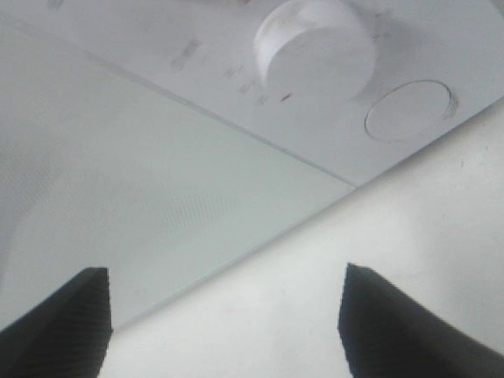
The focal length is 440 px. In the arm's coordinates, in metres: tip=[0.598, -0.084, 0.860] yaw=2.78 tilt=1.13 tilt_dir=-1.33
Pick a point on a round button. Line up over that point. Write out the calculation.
Round button: pixel (408, 109)
Going straight down, the gripper lands at: (435, 341)
Error right in the picture ≈ 0.031 m, ignoring height (the point only appears left of the landing spot because of the viewpoint)
Error up in the picture ≈ 0.084 m
Picture right, in the arm's axes = (cos(yaw), sin(yaw)) = (cos(2.78), sin(2.78)) = (-0.935, 0.354)
Picture up, in the arm's axes = (-sin(yaw), cos(yaw)) = (-0.354, -0.935)
Move = error right × picture right + error up × picture up = 0.031 × (-0.935, 0.354) + 0.084 × (-0.354, -0.935) = (-0.059, -0.068) m
New position = tip + move = (0.598, -0.084) + (-0.059, -0.068) = (0.539, -0.152) m
Length of the move = √((-0.059)² + (-0.068)²) = 0.090 m
Lined up already (within 0.02 m)? 0.090 ≥ 0.02, so no
